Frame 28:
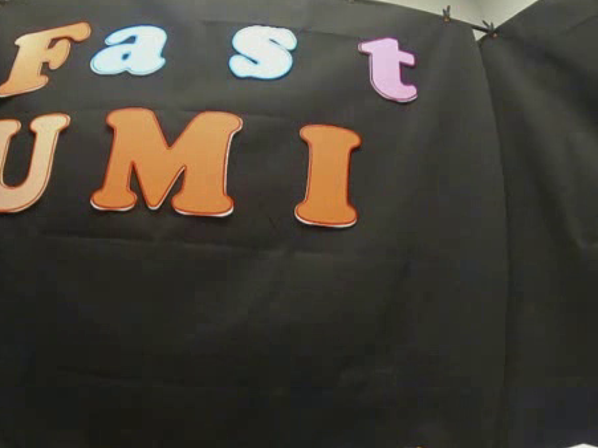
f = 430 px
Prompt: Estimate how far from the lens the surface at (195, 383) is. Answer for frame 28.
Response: around 1025 mm

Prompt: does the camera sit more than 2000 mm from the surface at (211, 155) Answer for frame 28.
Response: no

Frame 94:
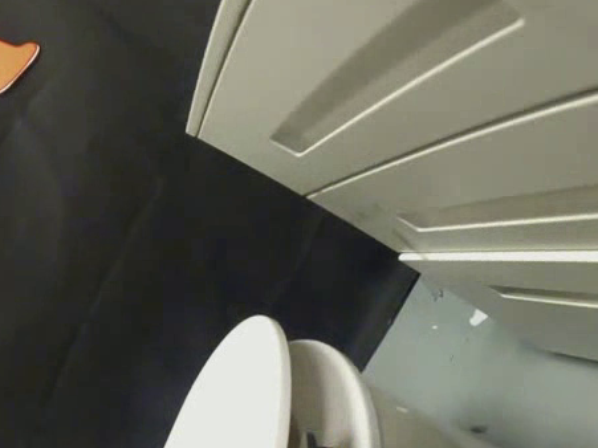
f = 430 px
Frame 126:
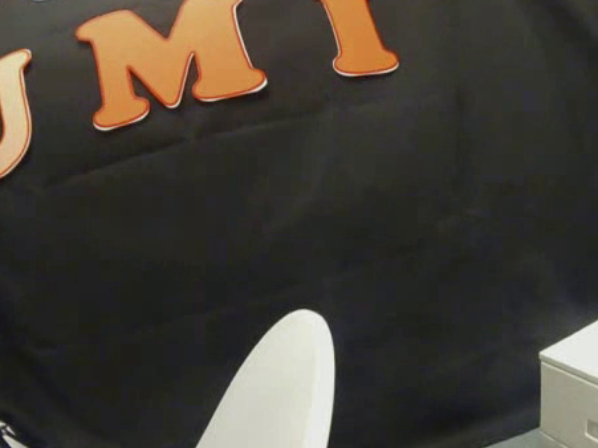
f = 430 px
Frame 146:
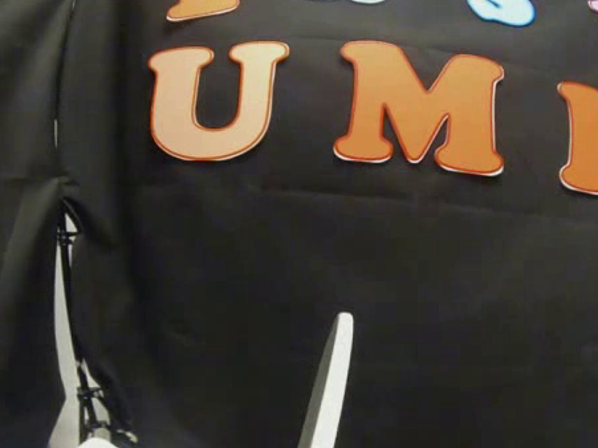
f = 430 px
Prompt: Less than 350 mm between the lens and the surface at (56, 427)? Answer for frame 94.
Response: no

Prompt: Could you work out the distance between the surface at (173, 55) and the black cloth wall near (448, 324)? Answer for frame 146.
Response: around 1012 mm

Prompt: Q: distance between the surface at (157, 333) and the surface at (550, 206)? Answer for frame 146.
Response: around 1056 mm

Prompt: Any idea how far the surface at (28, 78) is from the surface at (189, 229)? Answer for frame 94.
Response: around 596 mm

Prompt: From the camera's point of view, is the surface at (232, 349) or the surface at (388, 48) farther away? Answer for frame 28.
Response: the surface at (388, 48)

